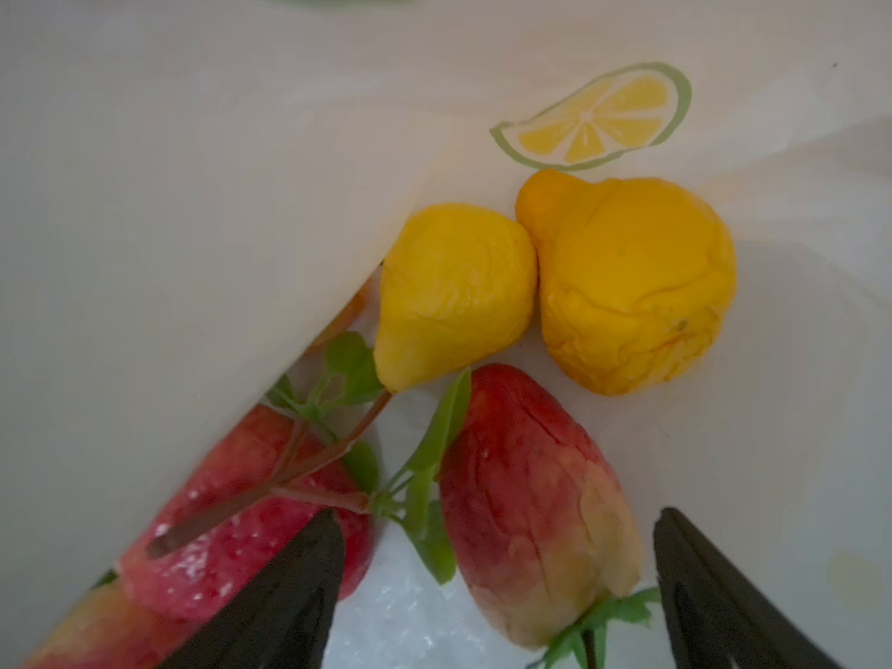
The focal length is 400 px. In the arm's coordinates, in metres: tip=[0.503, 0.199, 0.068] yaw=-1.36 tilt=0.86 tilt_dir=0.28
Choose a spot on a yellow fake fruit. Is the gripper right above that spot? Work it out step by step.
Yellow fake fruit: pixel (636, 253)
Where the gripper would land: (498, 523)
Gap right in the image: about 0.043 m
Gap up in the image: about 0.067 m
Image right, in the arm's axes = (cos(yaw), sin(yaw)) = (cos(-1.36), sin(-1.36)) = (0.209, -0.978)
Image up, in the arm's axes = (-sin(yaw), cos(yaw)) = (0.978, 0.209)
Move = gap right * image right + gap up * image up = 0.043 * (0.209, -0.978) + 0.067 * (0.978, 0.209) = (0.075, -0.028) m
Target = tip + move = (0.503, 0.199) + (0.075, -0.028) = (0.578, 0.171) m
Length of the move = sqrt(0.075^2 + (-0.028)^2) = 0.080 m
Lined up (within 0.02 m)? 0.080 >= 0.02, so no
